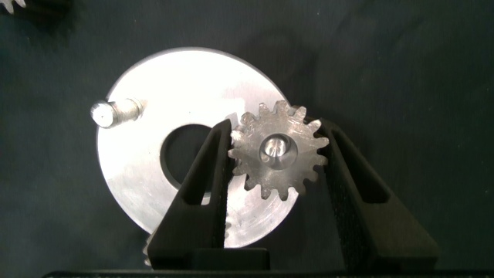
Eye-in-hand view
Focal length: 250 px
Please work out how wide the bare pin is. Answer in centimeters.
1.3 cm

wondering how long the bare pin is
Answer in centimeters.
3.0 cm

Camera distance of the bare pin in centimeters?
13.5 cm

